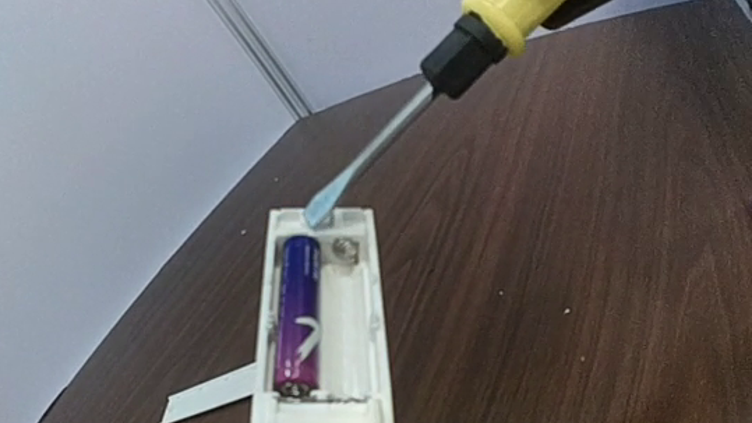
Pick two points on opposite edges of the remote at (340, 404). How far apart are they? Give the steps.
Actual size ≈ 2.9 cm
Edges: (251, 404), (391, 404)
Size in the image = 391 - 251 = 140 px
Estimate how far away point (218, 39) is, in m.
0.74
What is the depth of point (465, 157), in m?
0.37
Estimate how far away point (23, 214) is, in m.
0.53
